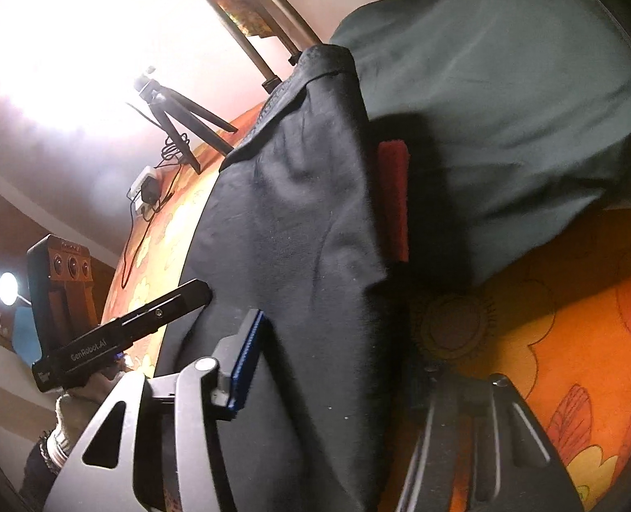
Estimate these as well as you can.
<question>In this picture, how far from the camera is the spot at (298, 39), in mm? Reply in plain English.</question>
<answer>The spot at (298, 39) has a depth from the camera of 260 millimetres.</answer>
<question>Does the gap between the lens and the charger seen at (148, 190) exceed 210 millimetres? Return a boolean.</question>
<answer>True</answer>
<question>What's the distance from my viewpoint to the pants seen at (296, 239), in mm? Reply in plain English.</question>
<answer>The pants seen at (296, 239) lie at roughly 113 millimetres from the camera.</answer>
<question>Would you say the dark folded garment seen at (497, 128) sits under 42 millimetres away from the camera? Return a boolean.</question>
<answer>False</answer>
<question>Which one is farther, camera-wise: the spot at (456, 79) or the spot at (206, 377)? Reply in plain English.</question>
<answer>From the camera's viewpoint, the farther of the spot at (456, 79) and the spot at (206, 377) is the spot at (456, 79).</answer>
